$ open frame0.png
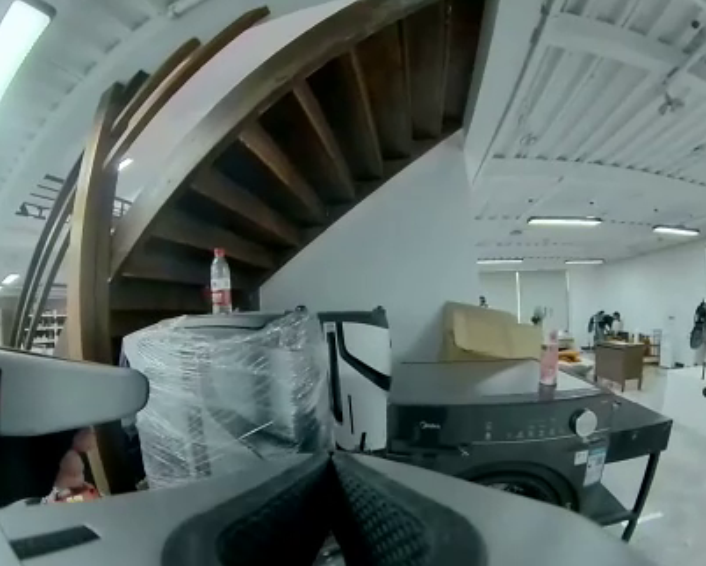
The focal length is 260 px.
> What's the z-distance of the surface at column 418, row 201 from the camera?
Approximately 2.047 metres
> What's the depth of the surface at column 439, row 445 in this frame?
Approximately 0.548 metres
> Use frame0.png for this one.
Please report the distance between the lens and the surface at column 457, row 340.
Approximately 1.297 metres
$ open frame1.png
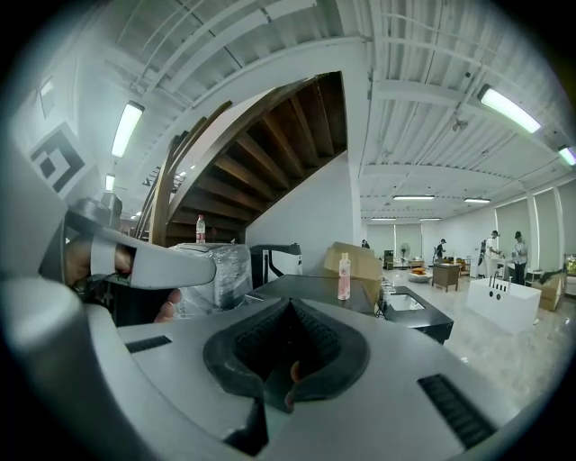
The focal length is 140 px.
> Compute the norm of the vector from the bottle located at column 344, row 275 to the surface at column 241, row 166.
Approximately 1.396 metres
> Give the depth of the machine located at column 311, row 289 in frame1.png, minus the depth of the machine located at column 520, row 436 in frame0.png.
0.223 metres
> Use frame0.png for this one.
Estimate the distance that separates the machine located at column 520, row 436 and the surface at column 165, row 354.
Approximately 1.002 metres
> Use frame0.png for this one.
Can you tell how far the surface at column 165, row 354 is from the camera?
Approximately 0.684 metres
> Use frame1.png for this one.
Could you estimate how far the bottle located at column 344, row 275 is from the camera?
Approximately 0.575 metres
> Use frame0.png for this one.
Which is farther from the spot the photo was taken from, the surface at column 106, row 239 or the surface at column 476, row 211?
The surface at column 476, row 211
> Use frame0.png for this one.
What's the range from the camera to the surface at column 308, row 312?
Approximately 0.917 metres
